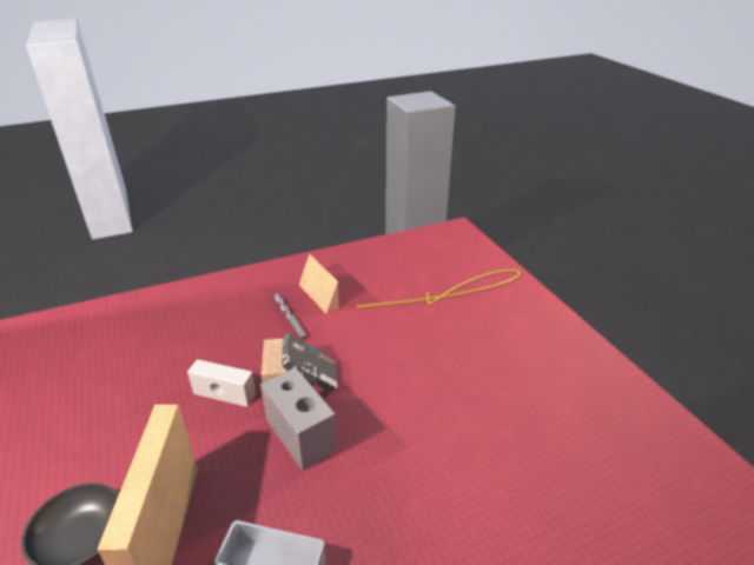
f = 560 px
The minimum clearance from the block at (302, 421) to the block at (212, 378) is 3.8 cm.
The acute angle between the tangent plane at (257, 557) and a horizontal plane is 0 deg.
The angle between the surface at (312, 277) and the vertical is 24 deg.
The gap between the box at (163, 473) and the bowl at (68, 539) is 3.0 cm.
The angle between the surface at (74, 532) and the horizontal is 0 deg.
